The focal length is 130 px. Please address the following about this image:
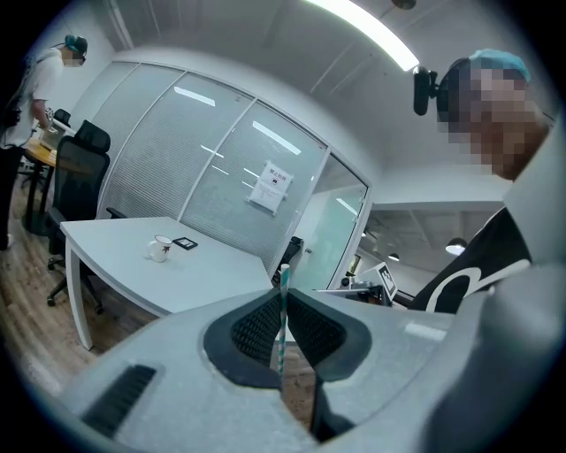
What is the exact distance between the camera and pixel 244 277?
0.744m

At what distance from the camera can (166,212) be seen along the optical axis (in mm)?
1073

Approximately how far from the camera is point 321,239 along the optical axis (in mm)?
1716

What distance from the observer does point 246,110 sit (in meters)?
1.221

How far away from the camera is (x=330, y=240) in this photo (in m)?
1.763

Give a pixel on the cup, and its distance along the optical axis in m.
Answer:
(161, 250), 0.418 m

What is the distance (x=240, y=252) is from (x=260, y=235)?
286 mm

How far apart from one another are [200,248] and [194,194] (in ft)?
2.136

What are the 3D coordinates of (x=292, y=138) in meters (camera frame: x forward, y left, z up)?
(1.423, -0.107, 1.023)

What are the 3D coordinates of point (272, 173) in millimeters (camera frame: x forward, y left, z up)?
(1377, 112, 545)

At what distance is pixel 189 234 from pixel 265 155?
1080 millimetres

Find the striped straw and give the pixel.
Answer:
[283,311]

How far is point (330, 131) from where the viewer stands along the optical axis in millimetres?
1580

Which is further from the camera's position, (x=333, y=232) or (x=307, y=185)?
(x=333, y=232)

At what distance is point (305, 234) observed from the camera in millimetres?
1635

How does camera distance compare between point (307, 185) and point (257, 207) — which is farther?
point (307, 185)

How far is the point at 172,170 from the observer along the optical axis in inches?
41.71

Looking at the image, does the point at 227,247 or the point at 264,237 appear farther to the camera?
the point at 264,237

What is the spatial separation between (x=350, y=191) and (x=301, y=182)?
2.835 feet
